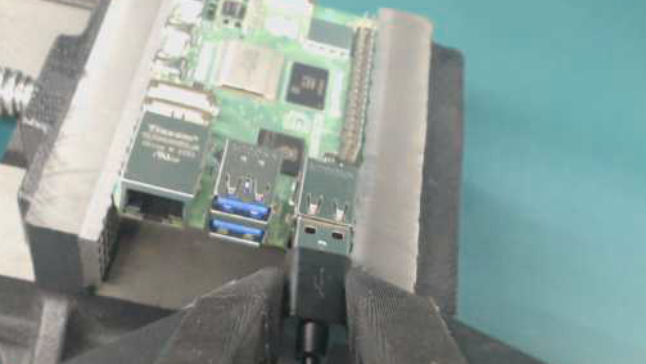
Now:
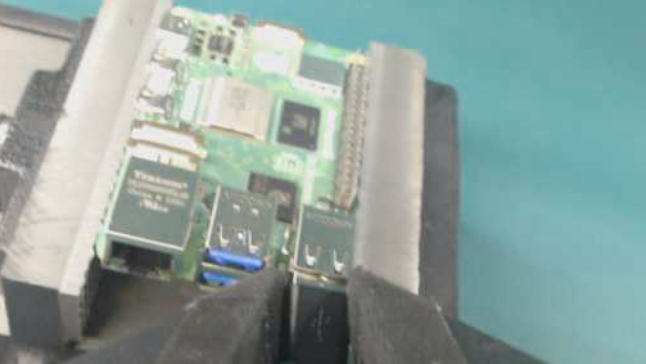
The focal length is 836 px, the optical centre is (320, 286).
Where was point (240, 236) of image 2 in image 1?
[247, 184]
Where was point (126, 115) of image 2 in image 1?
[143, 75]
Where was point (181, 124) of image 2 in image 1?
[195, 83]
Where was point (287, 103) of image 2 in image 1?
[296, 65]
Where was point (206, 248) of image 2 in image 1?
[214, 196]
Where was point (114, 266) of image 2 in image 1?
[130, 214]
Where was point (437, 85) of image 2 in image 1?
[444, 49]
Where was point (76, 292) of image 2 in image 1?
[95, 238]
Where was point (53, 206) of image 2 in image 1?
[74, 159]
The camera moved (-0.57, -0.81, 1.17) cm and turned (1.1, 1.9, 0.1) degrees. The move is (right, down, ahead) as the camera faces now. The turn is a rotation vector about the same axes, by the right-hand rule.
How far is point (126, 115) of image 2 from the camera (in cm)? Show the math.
In image 1: (143, 75)
Lens distortion: small
With the camera's turn undone = (143, 75) rotated by (-1.1, -1.9, -0.1) degrees = (114, 91)
Disparity in y = 91 − 115 = -24 px
Pixels from centre = 91 − 286 = -195 px
Depth = (focal length × move down − pixels from centre × move ahead) ÷ disparity = (836 × (-0.81) − (-195) × 1.17) ÷ (-24) = (-677.16 − (-228.15)) ÷ (-24) = -449.01 ÷ (-24) = 18.7 cm
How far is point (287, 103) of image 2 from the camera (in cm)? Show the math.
In image 1: (296, 65)
Lens distortion: small
With the camera's turn undone = (296, 65) rotated by (-1.1, -1.9, -0.1) degrees = (268, 82)
Disparity in y = 82 − 103 = -21 px
Pixels from centre = 82 − 286 = -204 px
Depth = (focal length × move down − pixels from centre × move ahead) ÷ disparity = (836 × (-0.81) − (-204) × 1.17) ÷ (-21) = (-677.16 − (-238.68)) ÷ (-21) = -438.48 ÷ (-21) = 20.9 cm
